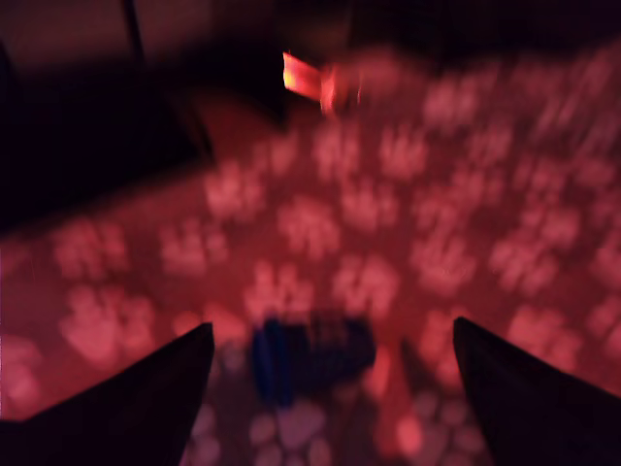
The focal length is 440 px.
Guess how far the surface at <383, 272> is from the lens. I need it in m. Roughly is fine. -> The surface at <383, 272> is at a depth of 0.22 meters.
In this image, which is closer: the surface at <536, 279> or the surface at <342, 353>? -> Of the two, the surface at <536, 279> and the surface at <342, 353>, the one nearest the camera is the surface at <342, 353>.
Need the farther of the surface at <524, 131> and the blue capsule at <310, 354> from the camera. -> Between the surface at <524, 131> and the blue capsule at <310, 354>, the more distant from the lens is the surface at <524, 131>.
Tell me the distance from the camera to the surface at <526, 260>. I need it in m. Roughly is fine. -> Measured from the camera, the surface at <526, 260> is 0.23 meters away.
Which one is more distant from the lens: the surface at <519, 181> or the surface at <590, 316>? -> When the surface at <519, 181> and the surface at <590, 316> are compared by camera distance, the farther is the surface at <519, 181>.
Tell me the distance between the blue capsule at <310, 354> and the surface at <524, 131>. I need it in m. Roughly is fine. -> The distance separating the blue capsule at <310, 354> and the surface at <524, 131> is roughly 0.23 meters.
